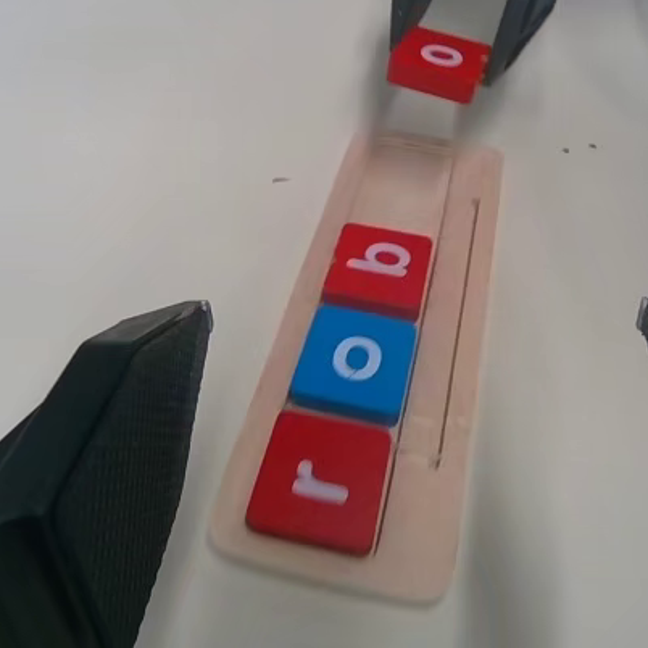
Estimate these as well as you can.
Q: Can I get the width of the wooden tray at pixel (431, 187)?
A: 6.0 cm
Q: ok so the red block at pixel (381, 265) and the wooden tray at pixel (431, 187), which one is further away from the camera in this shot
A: the wooden tray
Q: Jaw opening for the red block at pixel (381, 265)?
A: 3.0 cm
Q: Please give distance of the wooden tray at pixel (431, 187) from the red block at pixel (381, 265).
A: 5.1 cm
